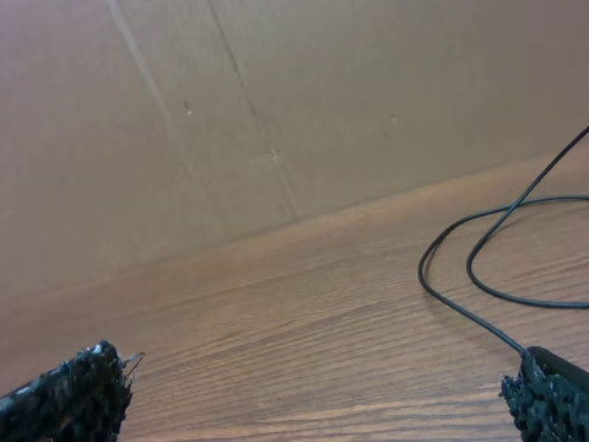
### Less than 0.8 m from the camera: is that where the spot at x=465, y=116 is?
Yes.

### Find the distance between the spot at x=422, y=194 and the spot at x=3, y=119.
About 0.695 m.

### The spot at x=276, y=139 and the spot at x=465, y=116: distance?
About 0.283 m.

### what is distance of the spot at x=217, y=58 to the camera
About 0.586 m.

### what depth is the spot at x=3, y=119 at
About 0.694 m.

### What is the range offset of the spot at x=165, y=297 behind the spot at x=481, y=216?
About 0.139 m.

### Find the distance between the spot at x=276, y=139 and the camera.
About 0.623 m.

